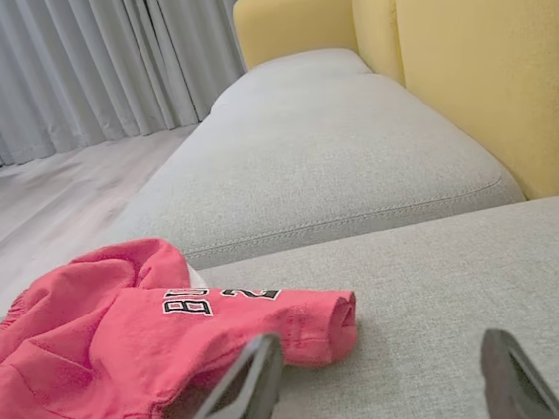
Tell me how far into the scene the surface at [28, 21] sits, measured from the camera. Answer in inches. ~141.9 inches
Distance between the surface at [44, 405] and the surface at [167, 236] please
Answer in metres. ~0.379 metres
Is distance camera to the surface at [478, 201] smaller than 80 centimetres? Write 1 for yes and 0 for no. 1
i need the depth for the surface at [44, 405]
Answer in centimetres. ~23.9 centimetres
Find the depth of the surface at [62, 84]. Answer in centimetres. ~371.2 centimetres
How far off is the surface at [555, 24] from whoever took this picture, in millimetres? ~500 millimetres
